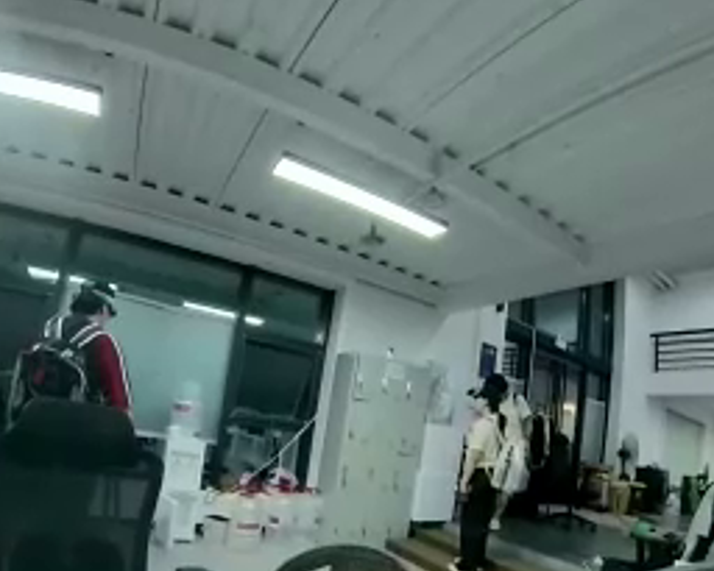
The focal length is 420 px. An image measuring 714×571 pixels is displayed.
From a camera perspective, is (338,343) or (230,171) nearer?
(230,171)

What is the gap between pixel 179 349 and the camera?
3627 mm

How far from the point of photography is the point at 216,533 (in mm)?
2881

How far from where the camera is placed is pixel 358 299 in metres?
4.262

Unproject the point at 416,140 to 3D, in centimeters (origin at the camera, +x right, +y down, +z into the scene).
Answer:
(35.8, -89.1, 258.8)

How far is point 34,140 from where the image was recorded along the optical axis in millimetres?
2925

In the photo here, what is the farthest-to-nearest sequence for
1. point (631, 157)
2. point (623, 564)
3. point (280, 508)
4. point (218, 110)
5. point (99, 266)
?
point (99, 266)
point (280, 508)
point (218, 110)
point (631, 157)
point (623, 564)

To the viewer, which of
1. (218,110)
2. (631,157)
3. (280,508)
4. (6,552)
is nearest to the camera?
(6,552)

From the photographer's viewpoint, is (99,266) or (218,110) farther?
(99,266)

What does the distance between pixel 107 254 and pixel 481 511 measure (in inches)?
150.88

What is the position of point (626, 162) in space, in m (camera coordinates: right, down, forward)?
(1.591, -0.804, 2.328)

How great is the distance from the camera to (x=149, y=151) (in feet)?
10.007

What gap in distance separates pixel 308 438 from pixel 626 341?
3.751 meters

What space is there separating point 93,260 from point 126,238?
1.210ft

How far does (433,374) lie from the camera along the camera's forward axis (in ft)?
13.401

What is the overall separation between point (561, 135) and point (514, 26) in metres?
0.777

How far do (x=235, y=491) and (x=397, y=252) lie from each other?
2.657 metres

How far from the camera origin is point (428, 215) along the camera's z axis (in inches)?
108.22

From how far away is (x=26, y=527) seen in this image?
2.569 feet

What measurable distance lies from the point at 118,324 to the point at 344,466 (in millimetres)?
2363

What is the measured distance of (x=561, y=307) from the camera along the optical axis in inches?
199.89

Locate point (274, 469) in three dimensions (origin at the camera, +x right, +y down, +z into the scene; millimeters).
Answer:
(-776, 1674, 3576)

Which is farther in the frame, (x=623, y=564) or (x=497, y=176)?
(x=497, y=176)
